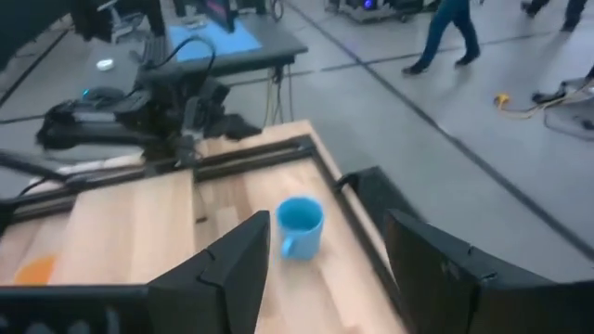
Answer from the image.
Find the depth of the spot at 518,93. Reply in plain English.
The distance between the lens and the spot at 518,93 is 2.739 m.
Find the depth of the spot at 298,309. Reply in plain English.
The distance between the lens and the spot at 298,309 is 0.514 m.
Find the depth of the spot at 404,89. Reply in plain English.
The distance between the lens and the spot at 404,89 is 2.859 m.
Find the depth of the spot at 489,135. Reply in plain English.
The distance between the lens and the spot at 489,135 is 2.296 m.
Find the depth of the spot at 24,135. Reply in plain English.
The distance between the lens and the spot at 24,135 is 2.486 m.
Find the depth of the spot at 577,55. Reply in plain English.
The distance between the lens and the spot at 577,55 is 3.244 m.
